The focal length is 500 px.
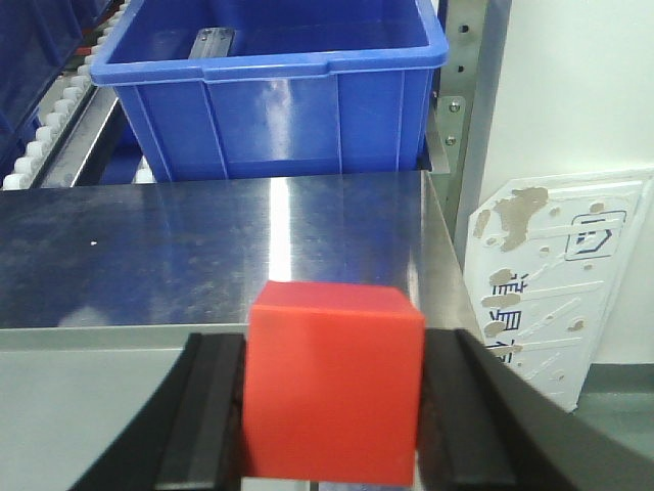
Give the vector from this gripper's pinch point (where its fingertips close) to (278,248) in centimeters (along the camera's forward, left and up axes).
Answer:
(36.7, 4.8, 1.0)

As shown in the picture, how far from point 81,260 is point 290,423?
46.8cm

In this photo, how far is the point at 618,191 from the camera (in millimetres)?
881

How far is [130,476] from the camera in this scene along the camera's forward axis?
0.070 metres

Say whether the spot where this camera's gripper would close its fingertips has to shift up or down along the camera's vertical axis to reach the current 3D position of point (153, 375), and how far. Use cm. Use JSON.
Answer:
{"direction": "down", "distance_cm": 7.8}

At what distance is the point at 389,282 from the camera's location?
441 millimetres

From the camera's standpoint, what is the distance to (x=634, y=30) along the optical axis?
2.383ft

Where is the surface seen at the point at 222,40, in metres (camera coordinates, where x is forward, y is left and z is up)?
(0.790, 0.164, 0.290)

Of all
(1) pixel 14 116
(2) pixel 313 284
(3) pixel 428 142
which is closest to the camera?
(2) pixel 313 284

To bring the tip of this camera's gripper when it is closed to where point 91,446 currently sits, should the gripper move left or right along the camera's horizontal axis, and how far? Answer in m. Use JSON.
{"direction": "left", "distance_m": 0.152}

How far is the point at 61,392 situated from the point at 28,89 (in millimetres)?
607

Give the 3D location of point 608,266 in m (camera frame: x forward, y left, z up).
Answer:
(0.974, -0.535, -0.076)

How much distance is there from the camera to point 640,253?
0.994 m

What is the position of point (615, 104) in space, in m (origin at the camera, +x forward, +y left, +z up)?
(0.795, -0.447, 0.190)

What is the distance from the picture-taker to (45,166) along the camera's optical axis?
69.3cm

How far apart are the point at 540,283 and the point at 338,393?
3.205 ft

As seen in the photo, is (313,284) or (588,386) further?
(588,386)

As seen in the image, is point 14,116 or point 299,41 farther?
point 299,41

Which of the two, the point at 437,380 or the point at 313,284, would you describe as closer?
the point at 437,380

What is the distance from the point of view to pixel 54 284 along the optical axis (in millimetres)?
461

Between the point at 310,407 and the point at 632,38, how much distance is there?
84.0cm

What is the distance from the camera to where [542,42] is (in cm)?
73.9

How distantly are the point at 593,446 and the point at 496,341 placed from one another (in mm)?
1061

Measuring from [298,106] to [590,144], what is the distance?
547 mm

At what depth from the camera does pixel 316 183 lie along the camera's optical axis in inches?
22.73

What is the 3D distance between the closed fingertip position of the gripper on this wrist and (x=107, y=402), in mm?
294

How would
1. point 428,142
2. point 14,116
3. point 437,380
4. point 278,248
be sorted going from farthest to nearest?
1. point 14,116
2. point 428,142
3. point 278,248
4. point 437,380
